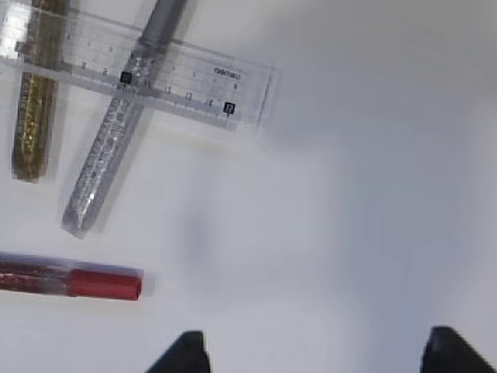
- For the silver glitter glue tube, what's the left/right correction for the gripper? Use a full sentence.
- The side offset from the fingertips to the silver glitter glue tube works out to 8.9 centimetres left.
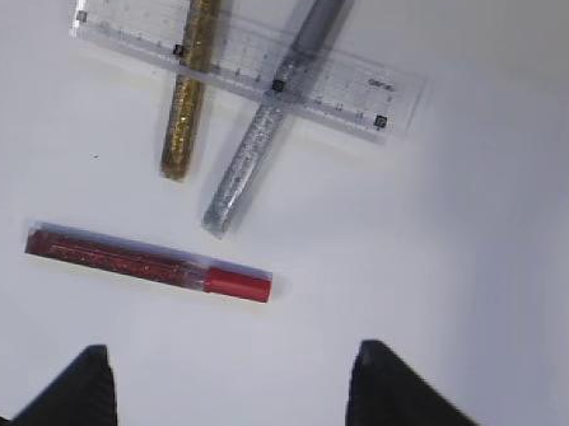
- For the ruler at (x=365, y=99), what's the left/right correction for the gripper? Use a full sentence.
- The side offset from the fingertips to the ruler works out to 7.0 centimetres right.
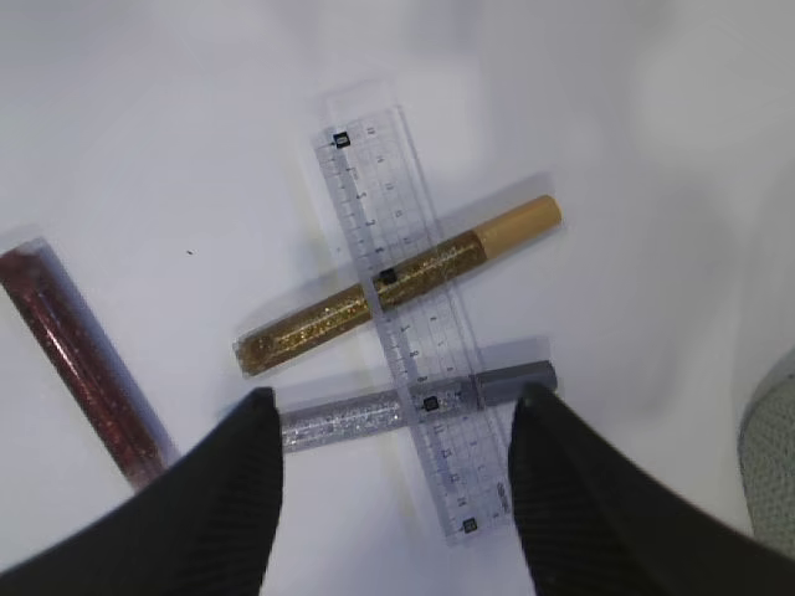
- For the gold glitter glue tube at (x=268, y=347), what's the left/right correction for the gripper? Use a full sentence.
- The side offset from the fingertips to the gold glitter glue tube at (x=268, y=347) works out to 4.4 centimetres left.
